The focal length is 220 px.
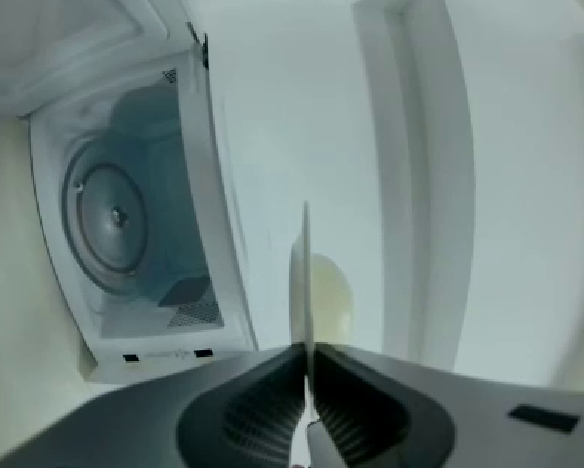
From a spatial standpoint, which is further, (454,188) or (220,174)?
(454,188)

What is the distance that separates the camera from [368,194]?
1.726 feet

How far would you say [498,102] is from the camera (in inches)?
13.73

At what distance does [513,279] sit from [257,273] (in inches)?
28.14

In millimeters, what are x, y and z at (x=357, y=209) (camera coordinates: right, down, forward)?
(161, -61, 530)

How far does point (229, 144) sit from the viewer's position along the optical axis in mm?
468

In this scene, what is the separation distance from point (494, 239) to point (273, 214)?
21.18 inches

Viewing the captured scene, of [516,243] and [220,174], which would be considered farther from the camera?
[516,243]

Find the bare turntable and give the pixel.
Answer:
[113, 211]

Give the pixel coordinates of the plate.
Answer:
(303, 280)

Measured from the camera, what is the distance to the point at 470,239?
1.363 ft

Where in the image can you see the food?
(331,301)

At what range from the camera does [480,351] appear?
0.499 meters

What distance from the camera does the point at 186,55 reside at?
6.88 inches

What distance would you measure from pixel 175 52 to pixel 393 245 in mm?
587

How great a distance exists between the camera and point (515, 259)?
0.443m

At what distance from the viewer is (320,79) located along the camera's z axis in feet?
1.504

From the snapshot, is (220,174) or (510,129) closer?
(220,174)

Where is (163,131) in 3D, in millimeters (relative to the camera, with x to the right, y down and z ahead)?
(-246, -194, 379)

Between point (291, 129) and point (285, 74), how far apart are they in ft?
0.435
